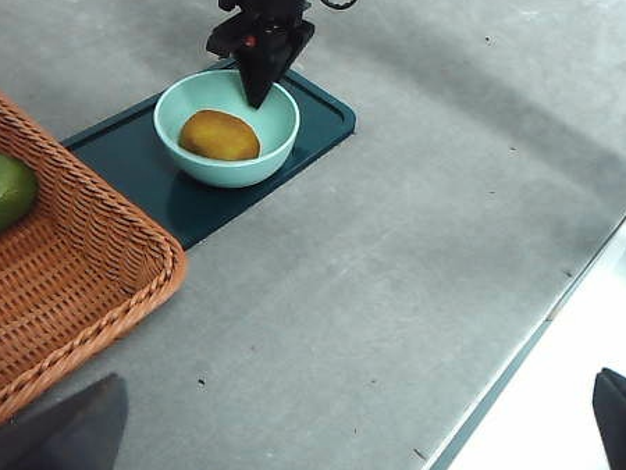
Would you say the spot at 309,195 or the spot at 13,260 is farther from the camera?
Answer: The spot at 309,195
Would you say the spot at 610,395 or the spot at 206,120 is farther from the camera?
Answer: The spot at 206,120
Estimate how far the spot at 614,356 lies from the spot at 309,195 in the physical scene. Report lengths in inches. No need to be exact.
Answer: 11 in
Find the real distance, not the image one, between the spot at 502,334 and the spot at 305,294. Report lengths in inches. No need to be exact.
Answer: 6 in
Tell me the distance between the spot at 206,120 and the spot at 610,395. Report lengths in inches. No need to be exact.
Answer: 19 in
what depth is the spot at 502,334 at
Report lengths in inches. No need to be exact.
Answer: 19 in
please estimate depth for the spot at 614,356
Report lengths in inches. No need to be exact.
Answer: 19 in
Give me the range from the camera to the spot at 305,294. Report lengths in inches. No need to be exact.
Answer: 20 in
